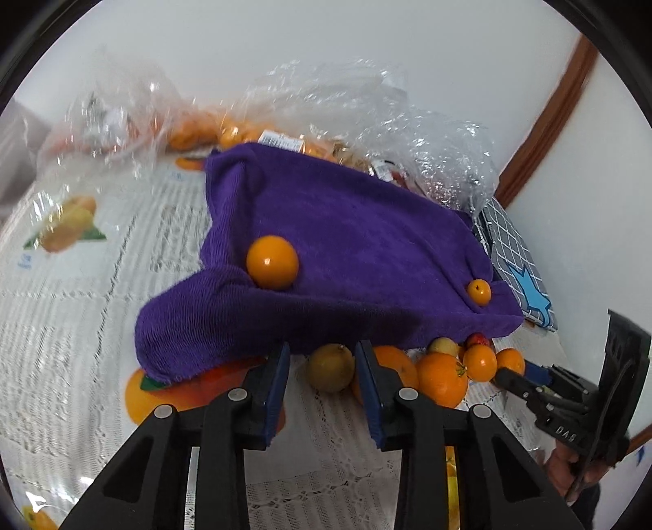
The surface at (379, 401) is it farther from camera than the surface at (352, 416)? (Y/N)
N.
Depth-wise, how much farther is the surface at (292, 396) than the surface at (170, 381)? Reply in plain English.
About 1.1 inches further away.
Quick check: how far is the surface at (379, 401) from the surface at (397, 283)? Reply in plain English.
~6.3 inches
